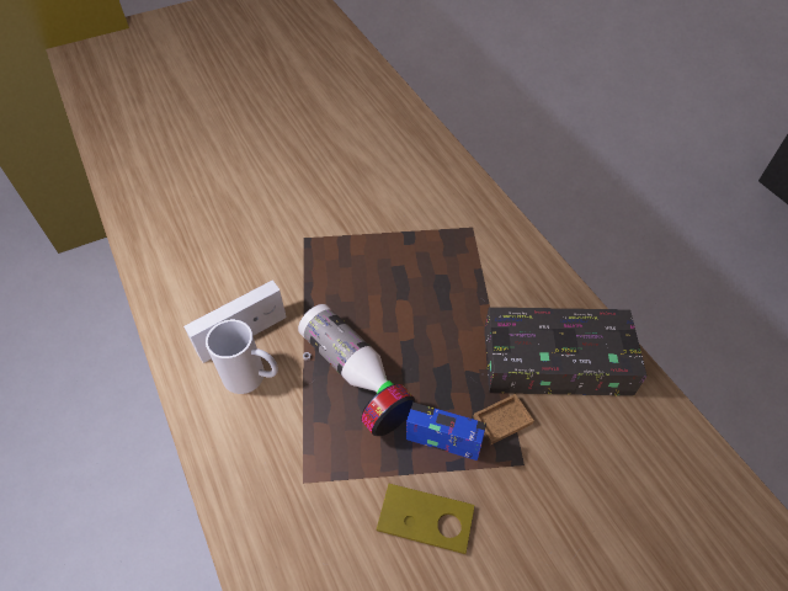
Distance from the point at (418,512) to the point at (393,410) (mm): 150
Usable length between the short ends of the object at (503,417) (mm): 71
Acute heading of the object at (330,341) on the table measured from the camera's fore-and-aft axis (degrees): 42
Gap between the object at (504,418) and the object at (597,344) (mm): 6
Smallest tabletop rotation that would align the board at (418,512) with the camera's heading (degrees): 75
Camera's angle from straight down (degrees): 37
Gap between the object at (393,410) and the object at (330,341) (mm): 7
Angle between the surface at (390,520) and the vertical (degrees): 90
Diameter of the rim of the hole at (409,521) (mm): 16
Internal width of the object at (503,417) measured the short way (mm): 45
